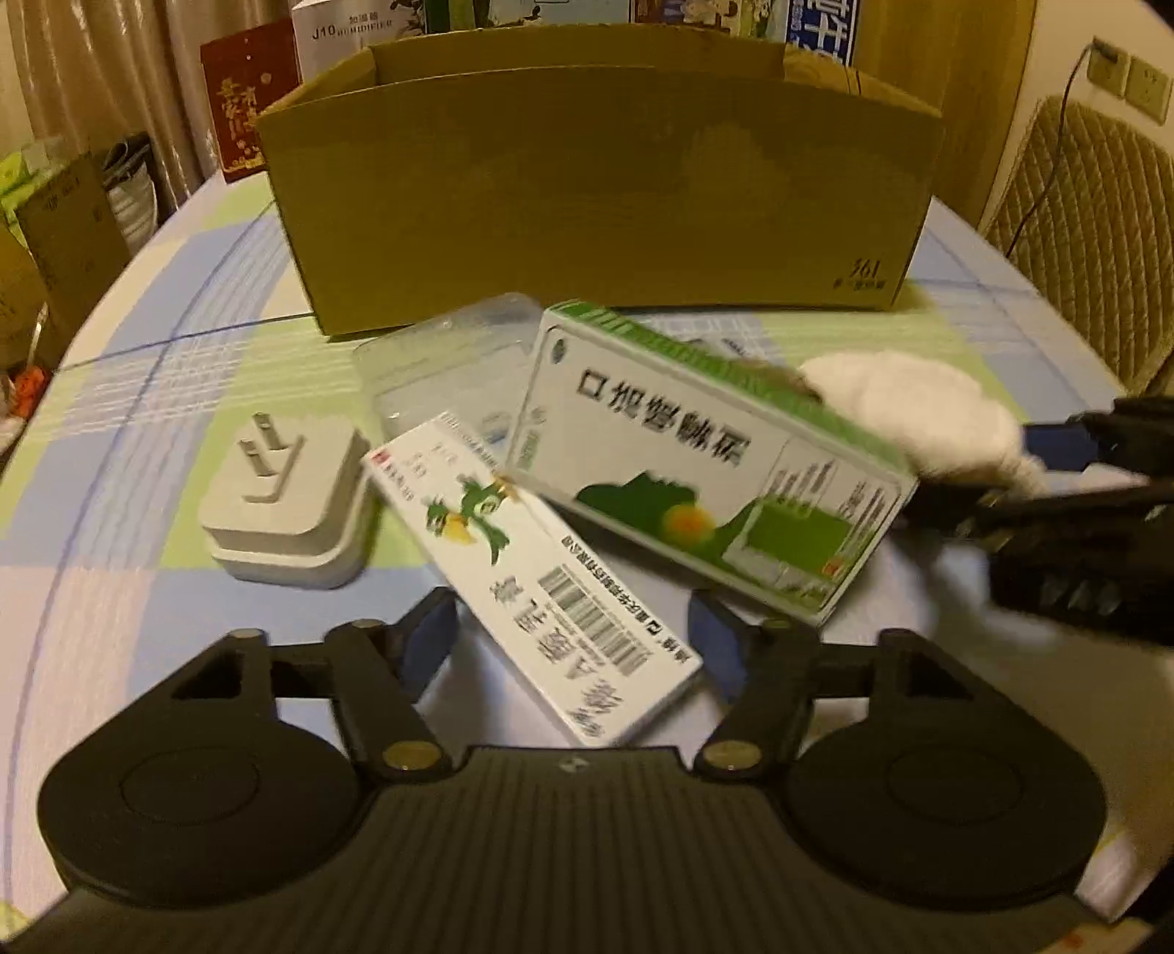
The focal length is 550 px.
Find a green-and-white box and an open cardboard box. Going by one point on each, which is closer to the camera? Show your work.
Green-and-white box: at (705, 455), depth ≈ 14.6 cm
Open cardboard box: at (602, 191), depth ≈ 22.3 cm
Comparison: 14.6 < 22.3
Answer: green-and-white box
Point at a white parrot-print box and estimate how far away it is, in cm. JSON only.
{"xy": [544, 572], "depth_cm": 15.3}
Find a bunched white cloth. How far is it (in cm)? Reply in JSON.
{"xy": [910, 411], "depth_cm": 16.2}
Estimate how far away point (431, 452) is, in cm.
18.3
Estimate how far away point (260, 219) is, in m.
0.391
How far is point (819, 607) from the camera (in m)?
0.149
